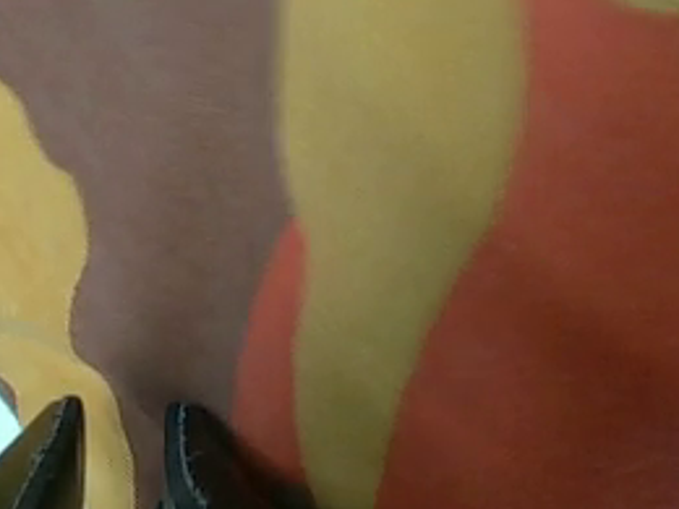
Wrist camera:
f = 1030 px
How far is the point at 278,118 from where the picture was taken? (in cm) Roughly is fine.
Roughly 10cm from the viewpoint.
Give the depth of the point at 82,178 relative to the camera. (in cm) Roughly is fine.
Roughly 13cm from the viewpoint.
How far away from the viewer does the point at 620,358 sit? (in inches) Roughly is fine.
The depth is 3in.
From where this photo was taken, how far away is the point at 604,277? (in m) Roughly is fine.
Approximately 0.08m.
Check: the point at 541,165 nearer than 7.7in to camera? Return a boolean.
True
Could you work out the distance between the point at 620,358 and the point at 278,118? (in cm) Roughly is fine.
Best guess: 4cm.
